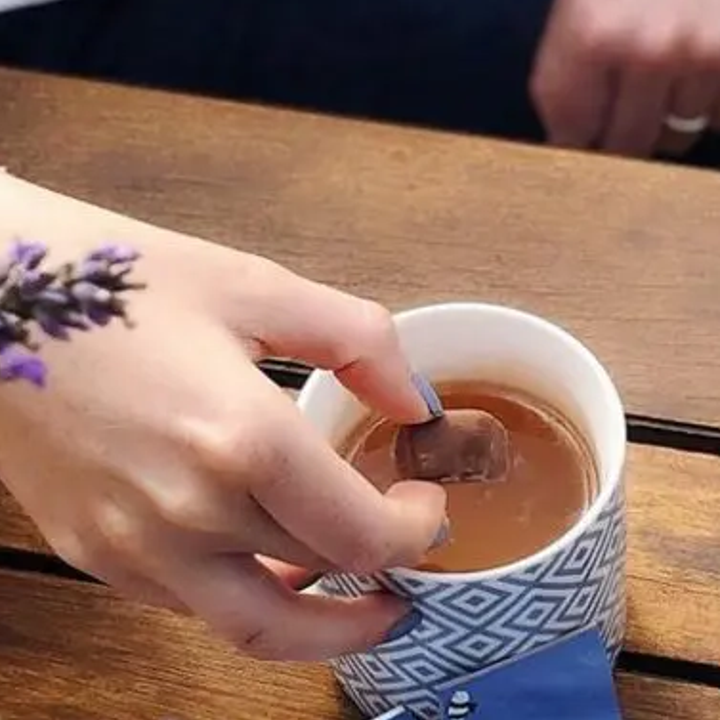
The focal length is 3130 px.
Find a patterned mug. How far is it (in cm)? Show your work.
Pixel: (518, 587)
Endpoints: (434, 717), (526, 312)
Size in pixels = √((526 − 434)² + (717 − 312)²) = 415 px
Physical size ≈ 11.0 cm
Depth = focal length × physical size ÷ size in pixels = 3130 × 11.0 ÷ 415 = 83.0 cm
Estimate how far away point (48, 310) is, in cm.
56.6
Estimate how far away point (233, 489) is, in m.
0.800
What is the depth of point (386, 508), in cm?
79.3
